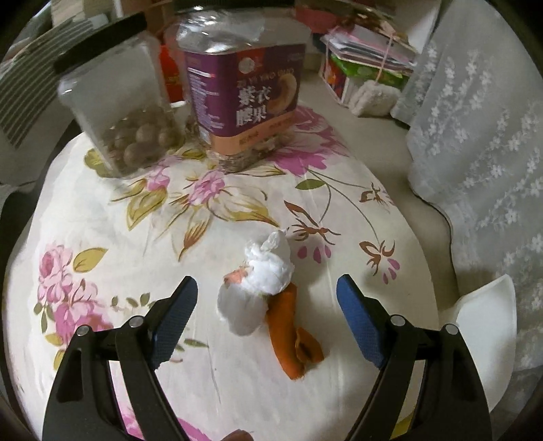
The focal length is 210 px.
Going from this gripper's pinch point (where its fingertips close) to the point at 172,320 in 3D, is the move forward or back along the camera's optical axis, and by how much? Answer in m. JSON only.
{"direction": "back", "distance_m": 0.051}

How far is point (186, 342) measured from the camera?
0.128 m

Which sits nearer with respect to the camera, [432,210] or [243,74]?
[243,74]

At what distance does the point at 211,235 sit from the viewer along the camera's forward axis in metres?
0.160

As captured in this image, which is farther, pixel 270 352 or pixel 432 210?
pixel 432 210

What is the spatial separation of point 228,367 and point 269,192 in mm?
146

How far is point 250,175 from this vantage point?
0.189 metres

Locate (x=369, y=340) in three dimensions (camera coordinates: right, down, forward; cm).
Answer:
(4.2, 4.7, 6.8)

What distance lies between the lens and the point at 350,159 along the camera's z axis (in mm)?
214

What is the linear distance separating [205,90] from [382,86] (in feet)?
2.367

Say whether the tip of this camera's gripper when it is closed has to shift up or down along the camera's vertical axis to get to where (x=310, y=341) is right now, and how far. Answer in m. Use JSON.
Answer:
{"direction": "down", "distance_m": 0.041}

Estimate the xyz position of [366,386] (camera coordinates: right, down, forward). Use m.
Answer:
(0.078, 0.127, 0.114)

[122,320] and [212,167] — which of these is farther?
[212,167]

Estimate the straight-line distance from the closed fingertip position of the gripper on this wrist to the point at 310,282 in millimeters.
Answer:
40

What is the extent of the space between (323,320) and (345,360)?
3.9cm

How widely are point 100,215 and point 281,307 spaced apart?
0.192 meters

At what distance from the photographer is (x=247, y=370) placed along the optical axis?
0.399 feet

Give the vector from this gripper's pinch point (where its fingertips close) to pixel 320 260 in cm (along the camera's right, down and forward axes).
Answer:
(4.2, -0.7, 2.8)

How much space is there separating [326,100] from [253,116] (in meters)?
0.733

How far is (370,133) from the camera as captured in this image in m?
0.624

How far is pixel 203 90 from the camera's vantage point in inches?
4.70

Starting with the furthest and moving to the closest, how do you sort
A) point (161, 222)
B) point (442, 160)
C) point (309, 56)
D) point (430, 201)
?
point (309, 56) → point (430, 201) → point (442, 160) → point (161, 222)

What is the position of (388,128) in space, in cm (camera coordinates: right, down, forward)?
(47.3, -37.7, 65.1)

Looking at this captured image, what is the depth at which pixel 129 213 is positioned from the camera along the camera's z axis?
16.5 centimetres

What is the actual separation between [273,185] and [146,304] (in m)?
0.149

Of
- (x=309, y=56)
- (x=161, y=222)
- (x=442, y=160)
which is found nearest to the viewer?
(x=161, y=222)

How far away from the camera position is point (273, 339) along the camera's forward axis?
0.397ft
